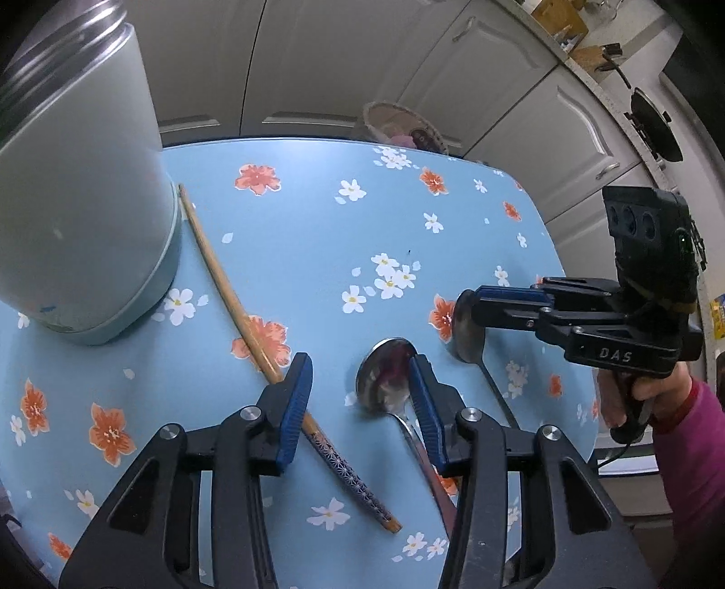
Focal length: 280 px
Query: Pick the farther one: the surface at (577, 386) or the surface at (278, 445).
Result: the surface at (577, 386)
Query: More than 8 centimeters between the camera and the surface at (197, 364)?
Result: yes
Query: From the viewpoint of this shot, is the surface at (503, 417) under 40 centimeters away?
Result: yes
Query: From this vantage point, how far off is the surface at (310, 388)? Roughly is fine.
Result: about 11 centimeters
